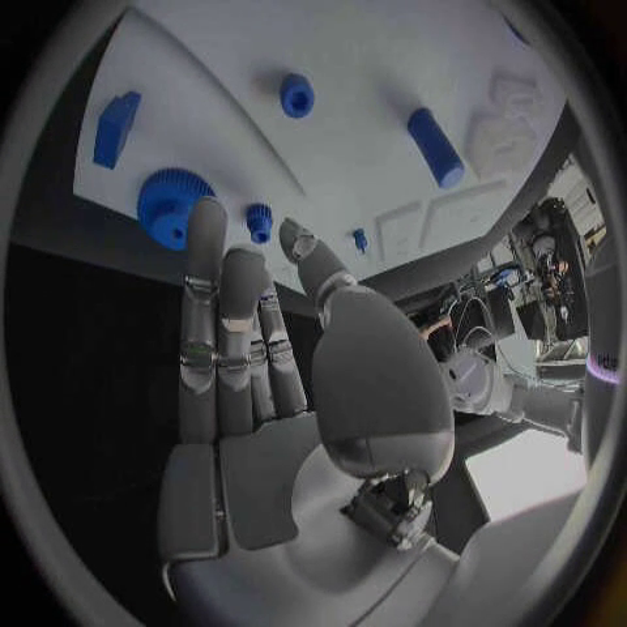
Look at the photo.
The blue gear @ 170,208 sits 3.3 in from the camera.
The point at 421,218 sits 6.6 in from the camera.
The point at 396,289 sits 19.2 in from the camera.
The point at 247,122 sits 2.8 in from the camera.
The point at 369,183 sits 4.9 in from the camera.
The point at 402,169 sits 4.3 in from the camera.
